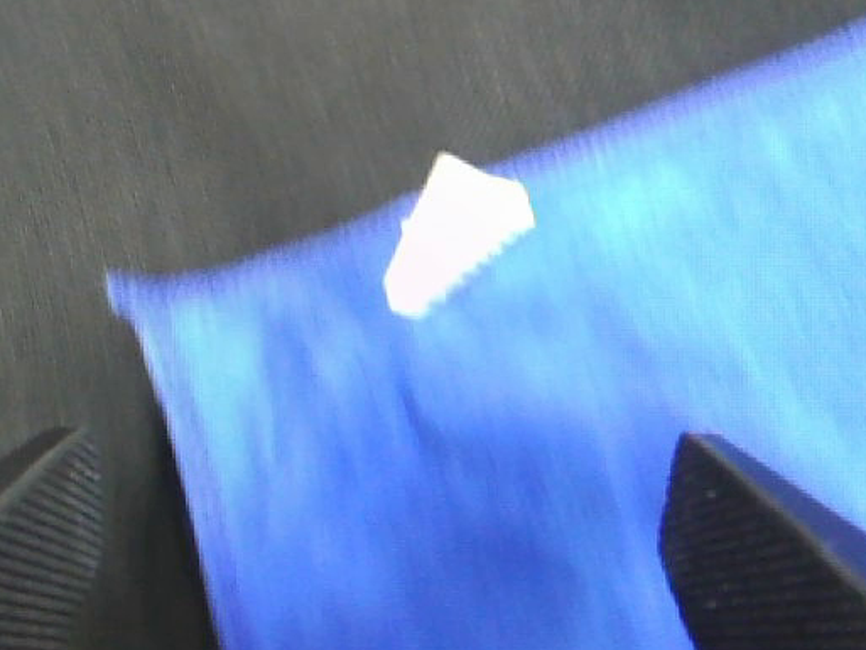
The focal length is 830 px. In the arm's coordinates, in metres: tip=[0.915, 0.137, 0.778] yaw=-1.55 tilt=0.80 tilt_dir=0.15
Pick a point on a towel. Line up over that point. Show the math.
Towel: at (409, 463)
Where the gripper would land: (412, 530)
Gap right in the image ~ 0.000 m
Gap up in the image ~ 0.012 m
Image right, in the arm's axes = (cos(yaw), sin(yaw)) = (cos(-1.55), sin(-1.55)) = (0.021, -1.000)
Image up, in the arm's axes = (-sin(yaw), cos(yaw)) = (1.000, 0.021)
Move = gap right * image right + gap up * image up = 0.000 * (0.021, -1.000) + 0.012 * (1.000, 0.021) = (0.012, 0.000) m
Goal = tip + move = (0.915, 0.137) + (0.012, 0.000) = (0.927, 0.137) m
Length of the move = sqrt(0.012**2 + 0.000**2) = 0.012 m
Lined up already (within 0.02 m)? 0.012 < 0.02, so yes
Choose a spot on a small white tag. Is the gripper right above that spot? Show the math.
Small white tag: at (454, 233)
Where the gripper would land: (412, 530)
Gap right in the image ~ 0.010 m
Gap up in the image ~ 0.063 m
Image right, in the arm's axes = (cos(yaw), sin(yaw)) = (cos(-1.55), sin(-1.55)) = (0.021, -1.000)
Image up, in the arm's axes = (-sin(yaw), cos(yaw)) = (1.000, 0.021)
Move = gap right * image right + gap up * image up = 0.010 * (0.021, -1.000) + 0.063 * (1.000, 0.021) = (0.063, -0.009) m
Goal = tip + move = (0.915, 0.137) + (0.063, -0.009) = (0.978, 0.128) m
Length of the move = sqrt(0.063**2 + (-0.009)**2) = 0.064 m
Lined up (within 0.02 m)? 0.064 >= 0.02, so no
